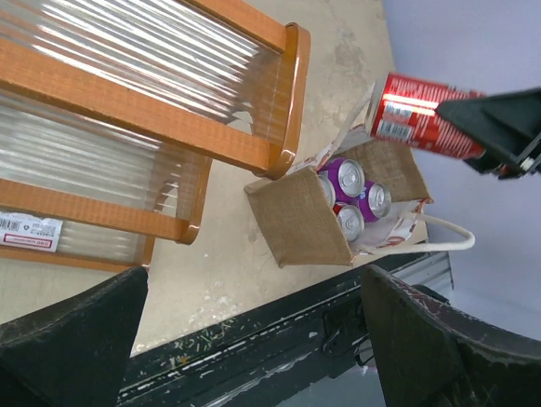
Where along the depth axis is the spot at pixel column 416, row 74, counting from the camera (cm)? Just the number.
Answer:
81.4
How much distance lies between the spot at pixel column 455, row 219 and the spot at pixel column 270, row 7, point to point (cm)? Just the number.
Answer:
57.8
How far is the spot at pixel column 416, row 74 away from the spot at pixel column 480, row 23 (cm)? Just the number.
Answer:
15.1
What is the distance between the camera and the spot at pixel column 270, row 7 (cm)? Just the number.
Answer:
62.1
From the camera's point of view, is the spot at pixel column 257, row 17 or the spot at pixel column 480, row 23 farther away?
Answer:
spot at pixel column 480, row 23
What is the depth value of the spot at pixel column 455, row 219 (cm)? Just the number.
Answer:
79.4
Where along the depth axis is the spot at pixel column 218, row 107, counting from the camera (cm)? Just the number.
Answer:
22.5
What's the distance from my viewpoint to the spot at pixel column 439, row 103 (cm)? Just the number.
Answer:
32.2
